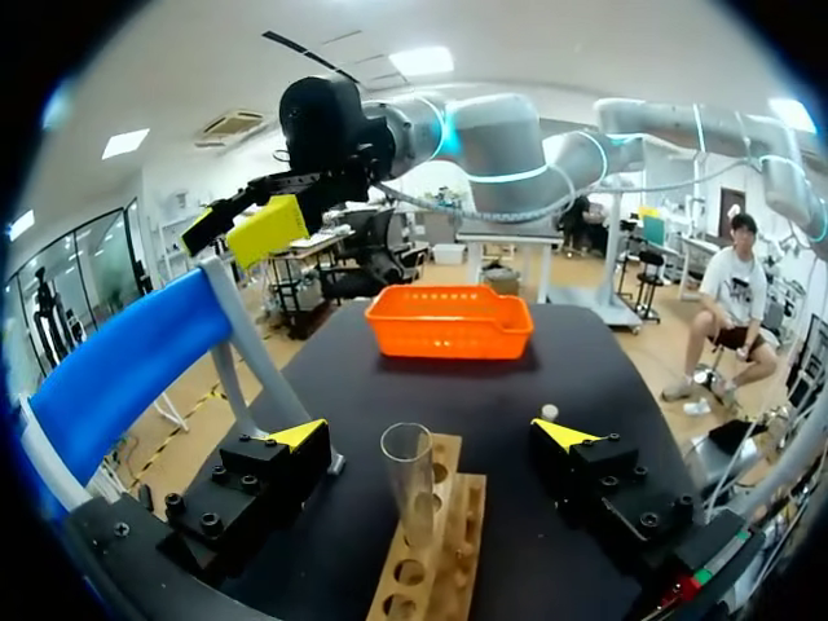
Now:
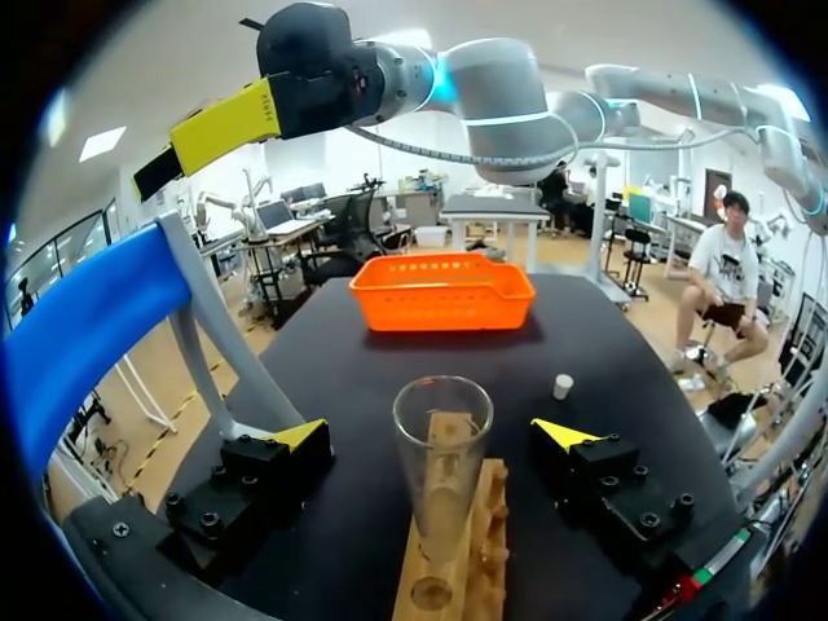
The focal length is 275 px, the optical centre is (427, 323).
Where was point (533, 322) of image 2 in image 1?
[531, 353]
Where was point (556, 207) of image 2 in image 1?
[575, 227]
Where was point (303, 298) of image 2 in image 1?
[321, 312]
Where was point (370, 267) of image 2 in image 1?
[385, 296]
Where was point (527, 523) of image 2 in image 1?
[503, 531]
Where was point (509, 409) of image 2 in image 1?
[501, 434]
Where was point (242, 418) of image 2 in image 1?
[262, 425]
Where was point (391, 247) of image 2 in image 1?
[408, 265]
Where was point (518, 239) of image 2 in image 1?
[533, 261]
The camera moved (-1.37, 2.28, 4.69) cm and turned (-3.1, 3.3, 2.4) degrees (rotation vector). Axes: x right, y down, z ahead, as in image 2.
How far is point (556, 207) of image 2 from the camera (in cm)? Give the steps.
Match in image 1: (575, 227)
Lens distortion: too large to triangulate
Depth ≈ 398.1 cm
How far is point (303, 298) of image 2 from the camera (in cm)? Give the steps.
Match in image 1: (321, 312)
Lens distortion: too large to triangulate
Depth ≈ 237.6 cm
